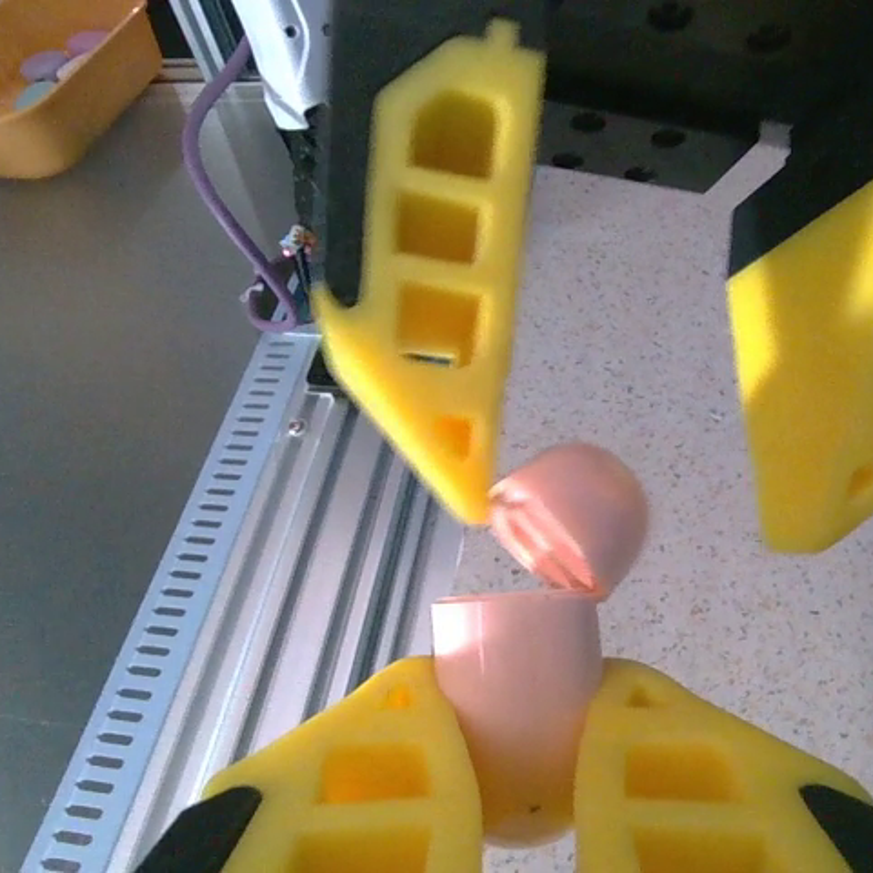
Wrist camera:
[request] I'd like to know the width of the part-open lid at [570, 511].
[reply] 2.0cm
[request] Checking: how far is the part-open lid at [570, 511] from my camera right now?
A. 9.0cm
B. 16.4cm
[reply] A
